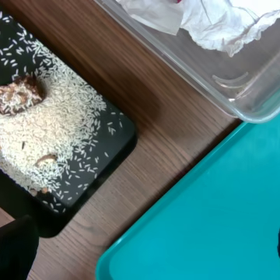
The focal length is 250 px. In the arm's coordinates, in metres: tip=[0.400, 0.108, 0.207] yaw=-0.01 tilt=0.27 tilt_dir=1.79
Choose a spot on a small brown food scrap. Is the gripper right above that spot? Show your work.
Small brown food scrap: at (19, 92)
Going straight down, the gripper lands at: (169, 134)
Error right in the picture: about -0.170 m
Error up in the picture: about 0.049 m
Picture right, in the arm's axes = (cos(yaw), sin(yaw)) = (cos(-0.01), sin(-0.01)) = (1.000, -0.010)
Picture up, in the arm's axes = (-sin(yaw), cos(yaw)) = (0.010, 1.000)
Move = error right * picture right + error up * picture up = -0.170 * (1.000, -0.010) + 0.049 * (0.010, 1.000) = (-0.170, 0.051) m
New position = tip + move = (0.400, 0.108) + (-0.170, 0.051) = (0.230, 0.159) m
Distance to move = sqrt((-0.170)^2 + 0.051^2) = 0.177 m
Lined up (within 0.02 m)? 0.177 >= 0.02, so no
